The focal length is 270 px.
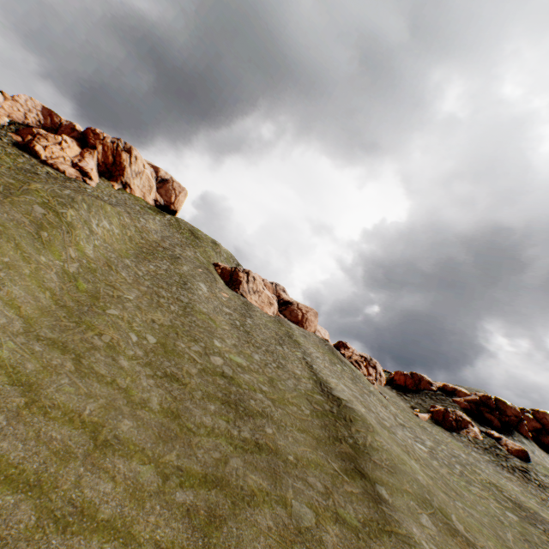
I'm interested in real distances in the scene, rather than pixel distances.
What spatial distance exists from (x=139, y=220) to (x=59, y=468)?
46.5m

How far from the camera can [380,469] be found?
18.5 metres

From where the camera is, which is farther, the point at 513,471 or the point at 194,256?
the point at 194,256

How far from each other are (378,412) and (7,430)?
3278 cm

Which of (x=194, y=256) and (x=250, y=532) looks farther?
(x=194, y=256)

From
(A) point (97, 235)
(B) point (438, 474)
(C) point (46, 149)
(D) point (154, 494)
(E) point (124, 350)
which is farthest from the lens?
(C) point (46, 149)

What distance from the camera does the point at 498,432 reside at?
44.8m

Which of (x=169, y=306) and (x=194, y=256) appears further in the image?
(x=194, y=256)

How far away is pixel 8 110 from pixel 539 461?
359 feet

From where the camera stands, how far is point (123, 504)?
9.37 meters

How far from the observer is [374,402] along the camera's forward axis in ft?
115

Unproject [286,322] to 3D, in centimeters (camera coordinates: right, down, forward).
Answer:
(218, 896, 5166)

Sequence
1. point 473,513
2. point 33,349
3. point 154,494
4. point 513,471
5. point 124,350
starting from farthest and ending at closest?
point 513,471
point 473,513
point 124,350
point 33,349
point 154,494

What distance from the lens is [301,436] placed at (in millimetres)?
18578

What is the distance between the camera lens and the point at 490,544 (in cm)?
1708

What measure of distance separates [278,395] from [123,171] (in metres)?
61.0

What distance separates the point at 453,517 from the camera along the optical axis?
17594mm

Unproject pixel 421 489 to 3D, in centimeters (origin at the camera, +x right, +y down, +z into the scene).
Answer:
(995, 1453, 1856)

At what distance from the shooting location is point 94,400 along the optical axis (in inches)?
505

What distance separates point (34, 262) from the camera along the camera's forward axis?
18016mm

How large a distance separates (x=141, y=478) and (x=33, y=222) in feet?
66.4

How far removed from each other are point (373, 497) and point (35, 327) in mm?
20462

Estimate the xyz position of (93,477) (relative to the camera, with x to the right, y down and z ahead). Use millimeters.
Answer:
(-6342, 7125, 9641)
